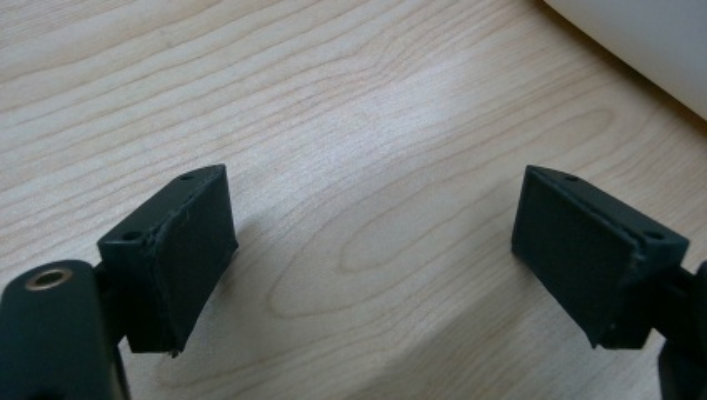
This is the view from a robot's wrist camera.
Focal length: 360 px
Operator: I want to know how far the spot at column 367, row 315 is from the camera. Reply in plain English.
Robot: The distance between the camera and the spot at column 367, row 315 comes out to 0.094 m.
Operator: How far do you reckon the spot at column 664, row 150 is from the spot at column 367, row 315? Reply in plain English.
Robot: Measured in 3D, the distance from the spot at column 664, row 150 to the spot at column 367, row 315 is 0.111 m.
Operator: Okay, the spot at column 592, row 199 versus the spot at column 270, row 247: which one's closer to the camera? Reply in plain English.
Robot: From the camera's viewpoint, the closer of the spot at column 592, row 199 and the spot at column 270, row 247 is the spot at column 592, row 199.
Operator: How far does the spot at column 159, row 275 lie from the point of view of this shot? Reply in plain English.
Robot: The depth of the spot at column 159, row 275 is 0.064 m.
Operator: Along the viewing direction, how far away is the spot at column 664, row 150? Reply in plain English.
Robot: Looking through the camera, the spot at column 664, row 150 is about 0.117 m away.
